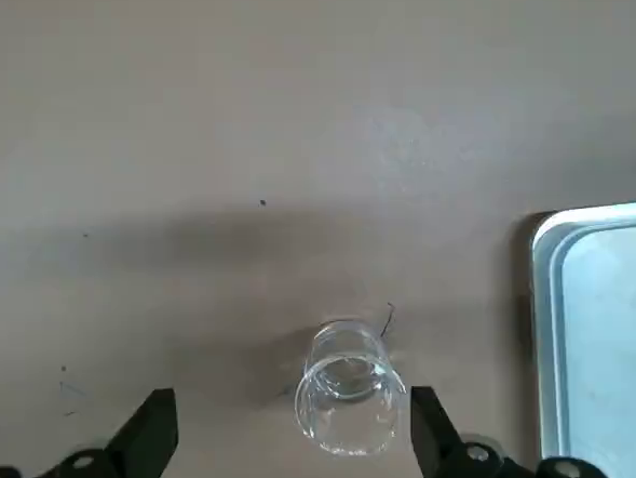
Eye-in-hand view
Question: How far from the measuring cup at pixel [349, 402] is the surface at [387, 91]? Report lengths in centimeters. Digits only.
Answer: 17.8

Question: From where this photo was taken, how far away is the measuring cup at pixel [349, 402]? Report lengths in centimeters. Digits only.
Answer: 24.4

Question: Find the depth of the surface at [535, 335]. Report lengths in centimeters. Digits only.
Answer: 22.0

Question: Depth check: is the surface at [571, 230] in front of the surface at [118, 387] from the camera's point of view? Write 1 for yes and 0 for no.
Answer: 1

